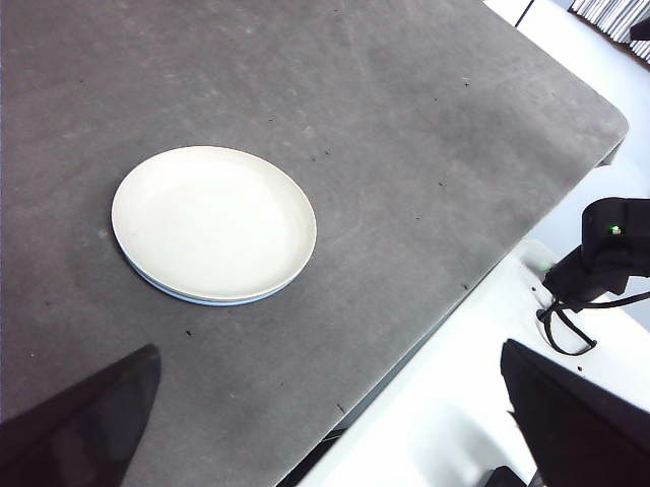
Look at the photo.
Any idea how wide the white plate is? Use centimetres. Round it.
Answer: Approximately 21 cm.
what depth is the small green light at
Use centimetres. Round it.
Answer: Approximately 49 cm.
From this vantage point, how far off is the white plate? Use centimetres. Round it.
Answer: Approximately 50 cm.
